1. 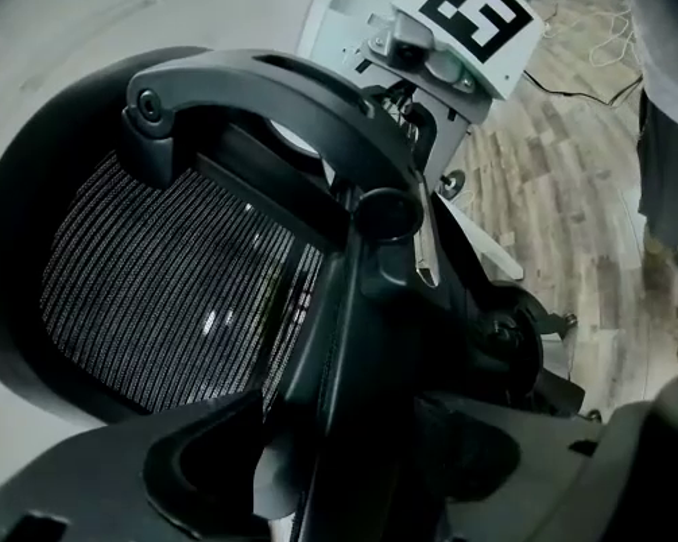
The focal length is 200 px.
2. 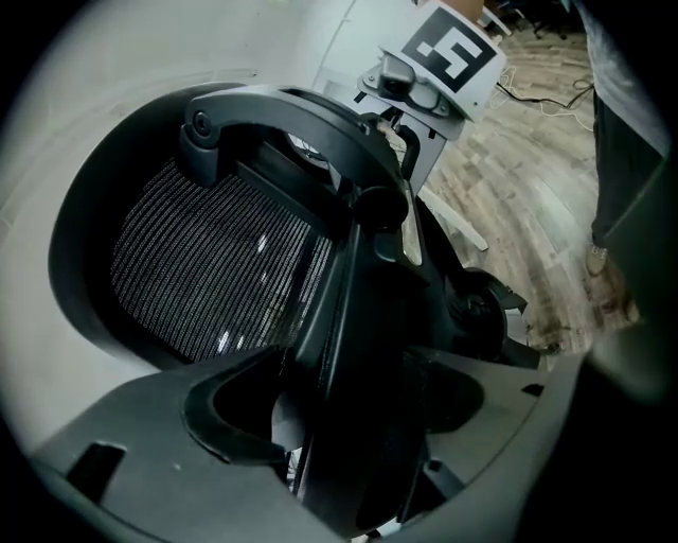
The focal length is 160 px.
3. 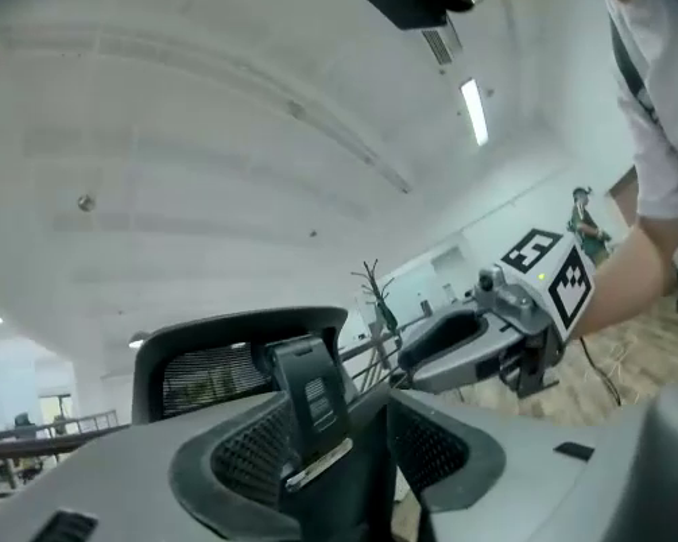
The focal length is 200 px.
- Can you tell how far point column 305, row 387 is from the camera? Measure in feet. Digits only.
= 0.7
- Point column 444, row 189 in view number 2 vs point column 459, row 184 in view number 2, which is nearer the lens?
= point column 459, row 184 in view number 2
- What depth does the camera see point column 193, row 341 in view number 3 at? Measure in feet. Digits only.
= 0.6
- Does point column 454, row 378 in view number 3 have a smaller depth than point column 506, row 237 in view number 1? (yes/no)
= yes
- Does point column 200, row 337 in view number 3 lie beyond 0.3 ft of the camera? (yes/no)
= yes
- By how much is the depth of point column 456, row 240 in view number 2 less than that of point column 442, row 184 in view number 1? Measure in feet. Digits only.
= 2.5
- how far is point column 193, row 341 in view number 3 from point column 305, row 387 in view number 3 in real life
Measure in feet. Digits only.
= 0.5
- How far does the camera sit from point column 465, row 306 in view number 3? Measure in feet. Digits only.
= 0.7
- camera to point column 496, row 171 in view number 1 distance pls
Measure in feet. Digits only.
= 5.0
